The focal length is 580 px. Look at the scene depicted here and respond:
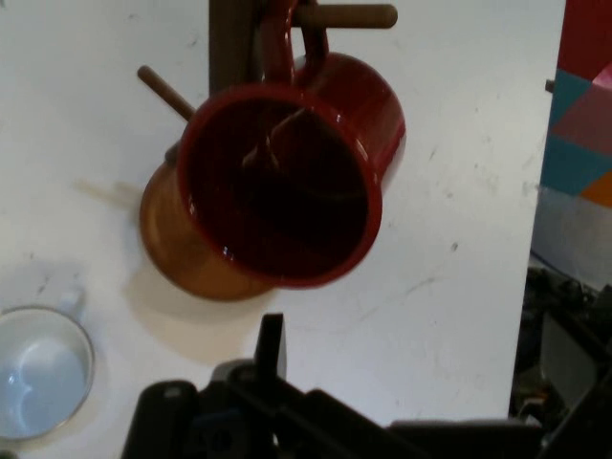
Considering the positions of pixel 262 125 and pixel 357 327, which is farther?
pixel 357 327

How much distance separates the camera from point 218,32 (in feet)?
0.870

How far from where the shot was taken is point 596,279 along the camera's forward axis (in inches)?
46.57

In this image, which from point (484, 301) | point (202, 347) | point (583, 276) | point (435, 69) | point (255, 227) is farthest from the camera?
point (583, 276)

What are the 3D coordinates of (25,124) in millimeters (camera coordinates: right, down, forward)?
(-254, -94, 528)

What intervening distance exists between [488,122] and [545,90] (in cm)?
8.0

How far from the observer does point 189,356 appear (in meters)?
0.473

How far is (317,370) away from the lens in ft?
1.578

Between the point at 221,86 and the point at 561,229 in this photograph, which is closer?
the point at 221,86

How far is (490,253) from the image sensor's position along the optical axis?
0.538 metres

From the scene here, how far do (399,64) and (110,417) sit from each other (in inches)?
16.95

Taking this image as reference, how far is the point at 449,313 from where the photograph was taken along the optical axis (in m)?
0.513

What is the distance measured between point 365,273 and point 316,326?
6.6 cm

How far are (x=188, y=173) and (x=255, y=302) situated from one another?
0.238 meters

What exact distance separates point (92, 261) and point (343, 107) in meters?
0.324

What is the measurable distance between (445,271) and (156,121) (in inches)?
11.89

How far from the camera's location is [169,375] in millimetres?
466

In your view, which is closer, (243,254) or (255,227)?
(243,254)

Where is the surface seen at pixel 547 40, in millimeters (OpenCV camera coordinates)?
(263, -206, 637)

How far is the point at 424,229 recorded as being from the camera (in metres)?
0.539

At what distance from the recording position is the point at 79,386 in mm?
454

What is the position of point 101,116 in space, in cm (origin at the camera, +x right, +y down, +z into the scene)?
(-19.0, -10.5, 54.1)

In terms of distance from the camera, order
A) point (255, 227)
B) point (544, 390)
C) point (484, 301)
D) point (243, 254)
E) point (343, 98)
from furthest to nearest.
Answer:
point (544, 390) > point (484, 301) > point (255, 227) > point (243, 254) > point (343, 98)
